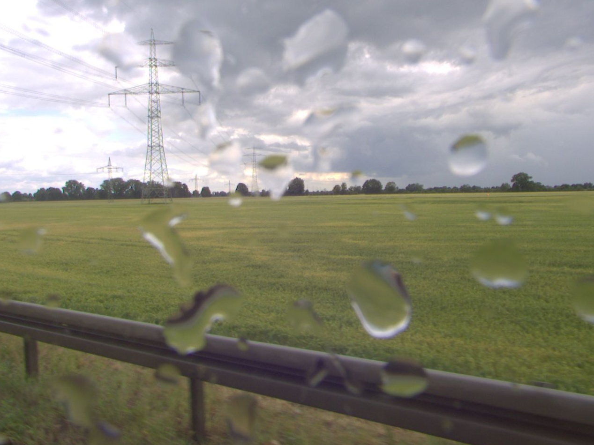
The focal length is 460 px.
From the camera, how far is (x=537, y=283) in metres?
15.2

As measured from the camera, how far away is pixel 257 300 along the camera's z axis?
12.3 metres

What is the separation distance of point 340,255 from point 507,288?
9074 millimetres

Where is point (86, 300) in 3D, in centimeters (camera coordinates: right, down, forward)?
(-565, 201, 1218)

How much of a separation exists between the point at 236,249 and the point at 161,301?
13018 millimetres

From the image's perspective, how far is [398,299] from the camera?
12.8 meters

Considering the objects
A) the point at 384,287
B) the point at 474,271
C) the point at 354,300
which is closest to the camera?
the point at 354,300

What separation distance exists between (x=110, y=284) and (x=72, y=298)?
218cm

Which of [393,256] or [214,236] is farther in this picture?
[214,236]

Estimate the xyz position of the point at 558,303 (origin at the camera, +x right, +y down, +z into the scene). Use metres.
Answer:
(6.84, 2.04, 12.36)

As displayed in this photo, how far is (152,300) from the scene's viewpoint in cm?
1205

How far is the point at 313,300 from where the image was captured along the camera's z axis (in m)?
12.7

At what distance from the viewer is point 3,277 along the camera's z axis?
1547 centimetres

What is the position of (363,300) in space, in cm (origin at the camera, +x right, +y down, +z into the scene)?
(182, 209, 1287)

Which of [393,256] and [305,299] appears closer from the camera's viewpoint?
[305,299]

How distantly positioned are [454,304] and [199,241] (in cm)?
1990

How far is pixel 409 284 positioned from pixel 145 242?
19.1 metres

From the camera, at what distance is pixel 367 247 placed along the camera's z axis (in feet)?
84.0

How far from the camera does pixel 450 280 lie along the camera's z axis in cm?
1561

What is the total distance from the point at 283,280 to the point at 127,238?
19.6 meters

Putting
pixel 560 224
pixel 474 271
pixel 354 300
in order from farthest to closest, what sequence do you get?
pixel 560 224
pixel 474 271
pixel 354 300

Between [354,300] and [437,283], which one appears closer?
[354,300]

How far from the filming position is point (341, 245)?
26.5 m
